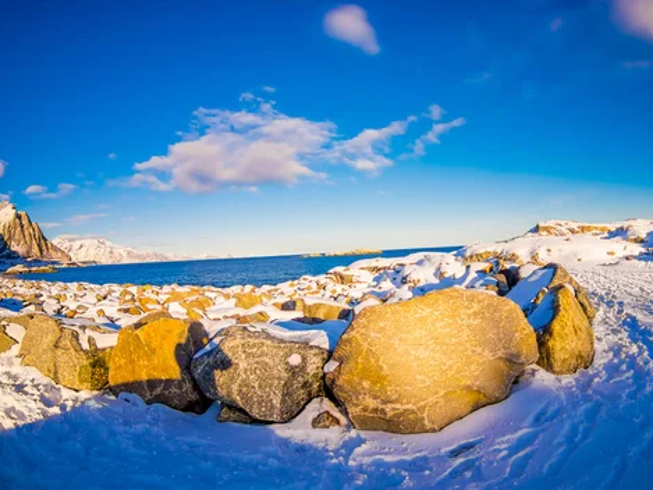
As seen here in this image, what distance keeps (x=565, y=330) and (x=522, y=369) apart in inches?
42.0

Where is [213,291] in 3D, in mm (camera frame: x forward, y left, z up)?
(24832, 7951, -3407)

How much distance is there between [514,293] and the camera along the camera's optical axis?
898 centimetres

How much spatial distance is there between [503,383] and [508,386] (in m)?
0.11

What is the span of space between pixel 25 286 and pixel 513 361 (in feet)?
143

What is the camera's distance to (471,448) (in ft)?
14.3

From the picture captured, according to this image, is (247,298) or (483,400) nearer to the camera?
(483,400)

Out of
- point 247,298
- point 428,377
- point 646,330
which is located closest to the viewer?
point 428,377

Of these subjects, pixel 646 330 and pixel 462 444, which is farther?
pixel 646 330

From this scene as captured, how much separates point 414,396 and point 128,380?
17.8 ft

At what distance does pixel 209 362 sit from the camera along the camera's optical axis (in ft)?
20.4

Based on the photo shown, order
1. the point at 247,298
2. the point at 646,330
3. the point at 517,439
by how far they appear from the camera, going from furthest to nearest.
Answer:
1. the point at 247,298
2. the point at 646,330
3. the point at 517,439

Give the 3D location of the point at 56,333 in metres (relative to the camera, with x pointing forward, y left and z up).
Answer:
(7.67, 5.75, -1.92)

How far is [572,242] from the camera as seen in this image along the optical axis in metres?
26.9

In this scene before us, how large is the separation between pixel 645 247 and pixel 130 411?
34809 millimetres

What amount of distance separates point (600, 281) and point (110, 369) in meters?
15.2

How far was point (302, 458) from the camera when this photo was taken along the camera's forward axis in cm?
468

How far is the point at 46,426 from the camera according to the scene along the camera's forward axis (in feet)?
18.5

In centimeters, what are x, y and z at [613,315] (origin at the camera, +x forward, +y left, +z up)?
(756, -688, -170)

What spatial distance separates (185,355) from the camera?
22.1ft

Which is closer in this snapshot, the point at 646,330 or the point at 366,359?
the point at 366,359

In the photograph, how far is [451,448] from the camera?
4.47 metres

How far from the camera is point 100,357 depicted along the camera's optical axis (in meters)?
7.17
